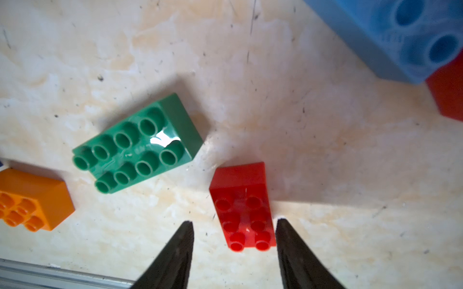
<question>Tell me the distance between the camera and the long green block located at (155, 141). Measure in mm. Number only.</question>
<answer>81</answer>
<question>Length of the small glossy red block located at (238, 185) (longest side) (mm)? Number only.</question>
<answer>48</answer>
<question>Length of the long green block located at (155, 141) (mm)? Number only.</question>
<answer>65</answer>
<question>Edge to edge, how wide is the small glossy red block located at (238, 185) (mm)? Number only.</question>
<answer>29</answer>
